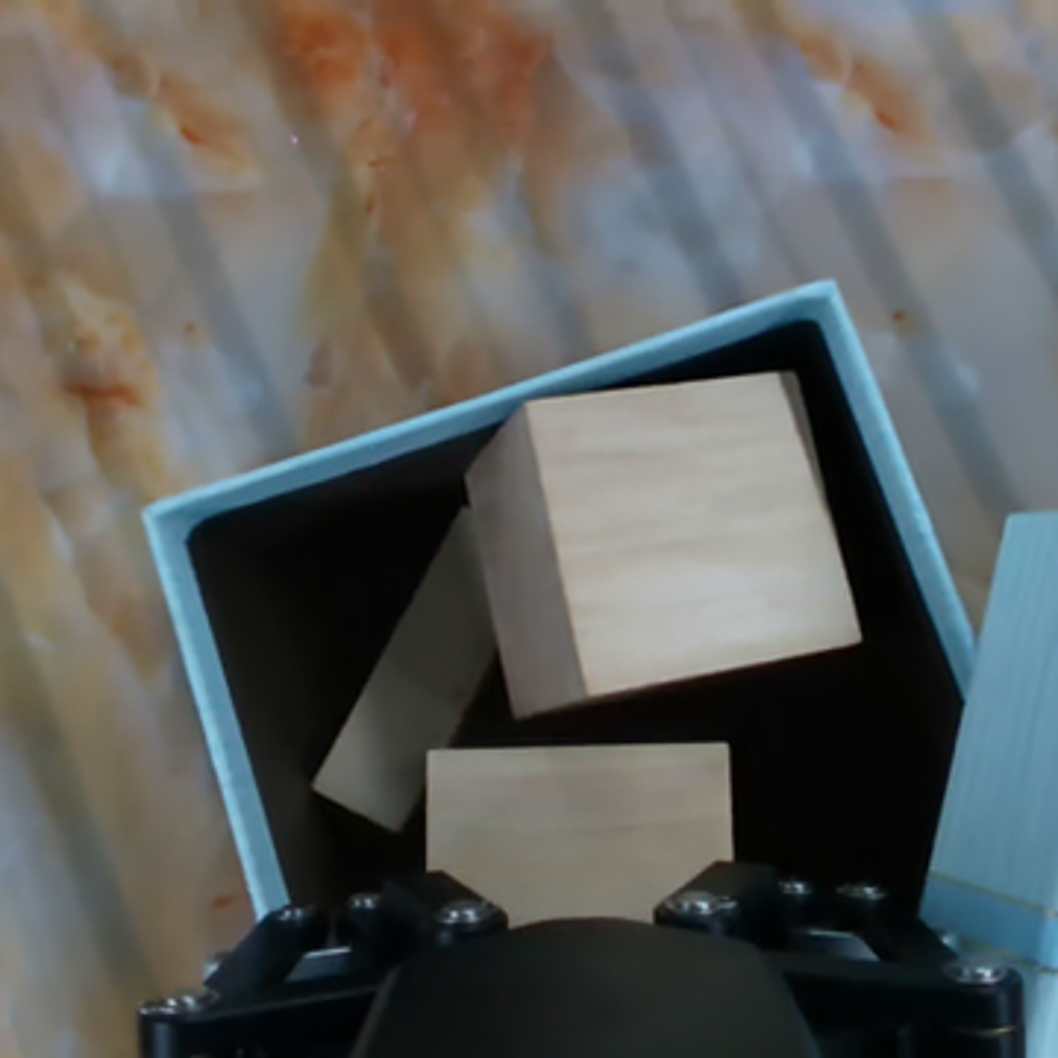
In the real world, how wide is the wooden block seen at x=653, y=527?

I'd put it at 7.6 cm.

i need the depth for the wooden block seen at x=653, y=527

That's 26.1 cm.

